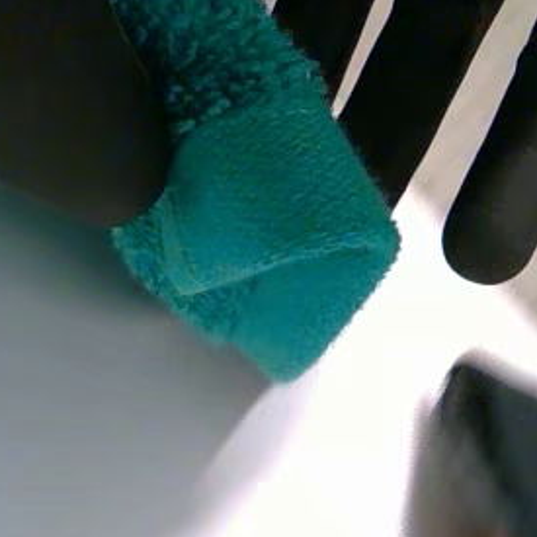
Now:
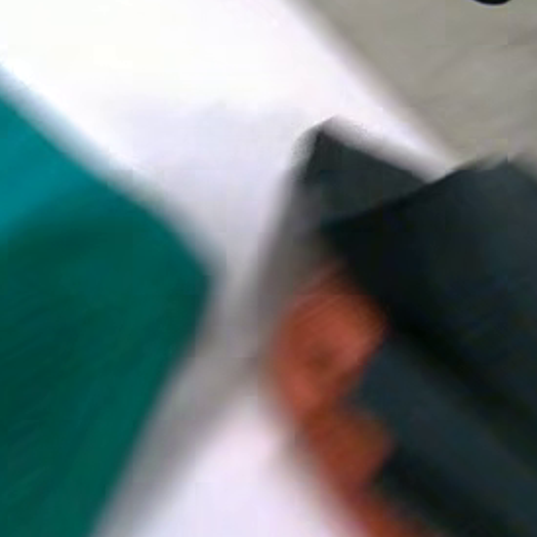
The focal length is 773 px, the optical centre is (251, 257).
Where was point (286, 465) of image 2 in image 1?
out of view
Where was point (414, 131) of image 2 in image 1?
[525, 327]
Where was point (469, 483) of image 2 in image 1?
out of view
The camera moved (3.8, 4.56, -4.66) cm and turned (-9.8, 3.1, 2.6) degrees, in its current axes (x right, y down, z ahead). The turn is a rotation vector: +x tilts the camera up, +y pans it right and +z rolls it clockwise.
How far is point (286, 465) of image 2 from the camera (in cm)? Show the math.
Match in image 1: out of view, so can't triangulate
Depth ≈ 26.8 cm
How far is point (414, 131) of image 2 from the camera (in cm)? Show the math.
Match in image 1: (525, 327)
Lens distortion: small
Without the rotation = (525, 327) rotated by (9.8, -3.1, -2.6) degrees = (479, 183)
Shift in x = 479 − 414 = 65 px
Pixels from centre = 479 − 251 = 228 px
Depth = (focal length × move right − pixels from centre × move ahead) / shift = (773 × 3.8 − 228 × (-4.66)) / 65 = (2937.4 − (-1062.48)) / 65 = 3999.88 / 65 = 61.5 cm
